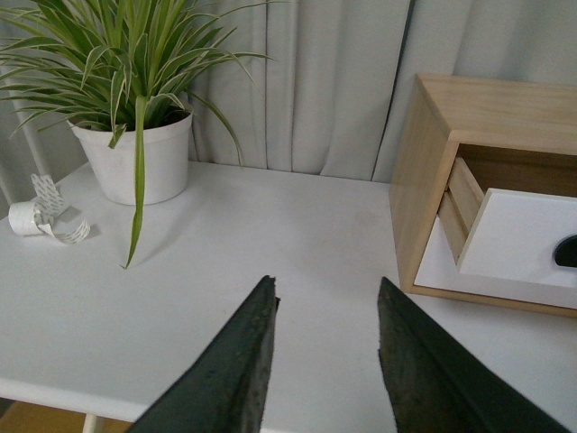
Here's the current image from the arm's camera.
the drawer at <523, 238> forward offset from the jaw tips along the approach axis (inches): 6
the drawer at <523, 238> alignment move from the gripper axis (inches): right: 7; down: 3
